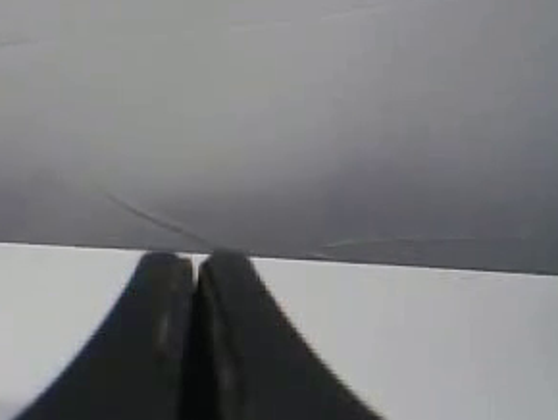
Seen from the camera, the spot at [74, 276] lies at a depth of 0.706 m.
In this image, the depth of the spot at [524, 415] is roughly 0.574 m.
In this image, the depth of the spot at [226, 268] is roughly 0.114 m.
The camera is separated from the spot at [95, 68] by 0.818 m.
The spot at [95, 68] and the spot at [524, 415] are 0.453 m apart.
The distance of the spot at [226, 268] from the spot at [362, 27] is about 0.701 m.
